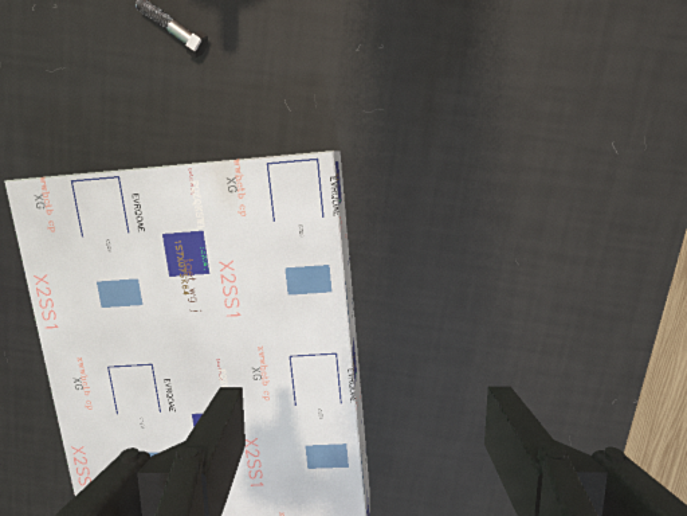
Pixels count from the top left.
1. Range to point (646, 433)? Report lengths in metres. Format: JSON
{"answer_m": 1.10}
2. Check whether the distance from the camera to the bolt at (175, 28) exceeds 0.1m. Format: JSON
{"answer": true}
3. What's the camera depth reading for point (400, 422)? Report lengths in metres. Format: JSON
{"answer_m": 0.32}
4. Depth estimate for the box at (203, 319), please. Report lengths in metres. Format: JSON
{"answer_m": 0.26}
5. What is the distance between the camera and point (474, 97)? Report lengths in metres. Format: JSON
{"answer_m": 0.28}
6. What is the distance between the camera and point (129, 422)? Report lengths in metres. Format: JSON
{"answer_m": 0.28}
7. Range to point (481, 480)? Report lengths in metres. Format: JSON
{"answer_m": 0.33}
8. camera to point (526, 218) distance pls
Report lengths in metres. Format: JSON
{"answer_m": 0.29}
